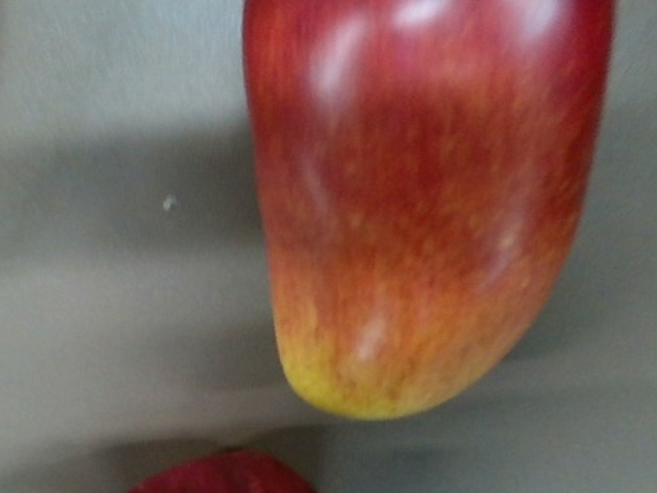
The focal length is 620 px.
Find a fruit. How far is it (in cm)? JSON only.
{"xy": [427, 47], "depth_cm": 8.6}
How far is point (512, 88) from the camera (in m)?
0.09
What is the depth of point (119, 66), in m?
0.14
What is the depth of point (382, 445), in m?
0.18
